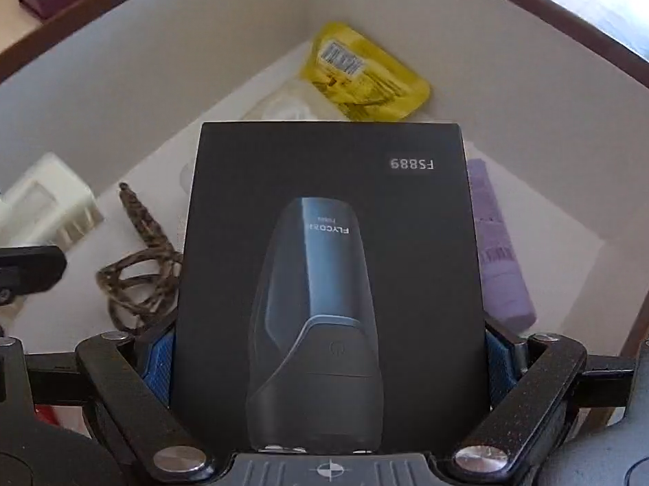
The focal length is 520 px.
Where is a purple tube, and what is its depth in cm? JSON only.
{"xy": [508, 303], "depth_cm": 22.8}
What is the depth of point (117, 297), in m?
0.231
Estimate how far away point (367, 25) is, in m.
0.293
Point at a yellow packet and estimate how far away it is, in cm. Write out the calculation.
Position in the image: (363, 79)
Edge pixels: (312, 45), (408, 114)
Apparent span = √((408 − 312)² + (114 − 45)²) = 118 px
Real span ≈ 7.3 cm
Distance from the camera = focal length × real span ÷ apparent span = 520 × 7.3 ÷ 118 = 32.2 cm
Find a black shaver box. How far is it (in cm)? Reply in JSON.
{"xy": [329, 328], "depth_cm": 9.1}
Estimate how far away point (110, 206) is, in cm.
26.0
